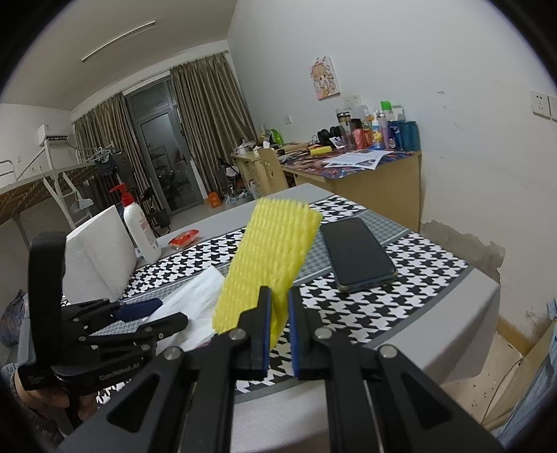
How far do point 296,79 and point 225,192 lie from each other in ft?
7.594

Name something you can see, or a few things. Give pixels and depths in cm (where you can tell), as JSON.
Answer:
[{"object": "houndstooth tablecloth", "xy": [400, 289], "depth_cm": 21.3}, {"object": "black phone", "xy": [359, 254], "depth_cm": 26.9}, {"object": "yellow foam net sleeve", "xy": [268, 258]}, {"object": "cluttered desk", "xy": [366, 167], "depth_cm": 69.1}, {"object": "white foam block", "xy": [97, 254], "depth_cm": 30.1}]

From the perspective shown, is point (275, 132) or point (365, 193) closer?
point (365, 193)

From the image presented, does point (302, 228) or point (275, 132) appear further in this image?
point (275, 132)

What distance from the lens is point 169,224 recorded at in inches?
132.22

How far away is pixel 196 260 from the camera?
0.400 m

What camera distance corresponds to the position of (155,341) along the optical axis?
0.138 metres

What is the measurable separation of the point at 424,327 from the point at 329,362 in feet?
0.543

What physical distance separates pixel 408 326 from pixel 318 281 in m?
0.129

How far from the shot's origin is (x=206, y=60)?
107.04 inches

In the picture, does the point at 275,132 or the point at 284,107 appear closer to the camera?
the point at 284,107

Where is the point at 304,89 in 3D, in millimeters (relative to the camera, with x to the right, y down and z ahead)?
(221, -1263, 1502)

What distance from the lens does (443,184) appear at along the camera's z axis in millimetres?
758

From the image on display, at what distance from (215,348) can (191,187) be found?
416.0cm

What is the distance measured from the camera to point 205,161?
11.387 ft

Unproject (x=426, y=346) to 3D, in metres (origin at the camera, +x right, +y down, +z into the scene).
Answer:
(0.136, 0.100, 0.143)

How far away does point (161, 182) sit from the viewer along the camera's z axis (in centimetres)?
352.9

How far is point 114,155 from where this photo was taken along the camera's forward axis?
100.24 inches
